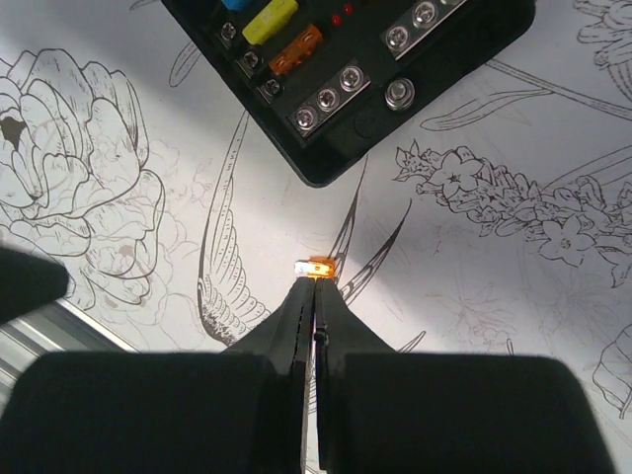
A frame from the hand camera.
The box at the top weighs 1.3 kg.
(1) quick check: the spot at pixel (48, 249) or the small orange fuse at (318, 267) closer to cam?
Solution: The small orange fuse at (318, 267).
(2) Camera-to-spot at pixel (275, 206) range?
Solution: Roughly 17.6 centimeters.
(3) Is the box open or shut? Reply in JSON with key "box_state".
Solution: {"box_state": "open"}
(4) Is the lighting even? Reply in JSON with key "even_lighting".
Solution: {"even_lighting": false}
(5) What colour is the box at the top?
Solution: The box at the top is black.
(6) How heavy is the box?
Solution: The box weighs 1.3 kg.
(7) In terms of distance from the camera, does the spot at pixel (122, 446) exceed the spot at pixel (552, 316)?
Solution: No.
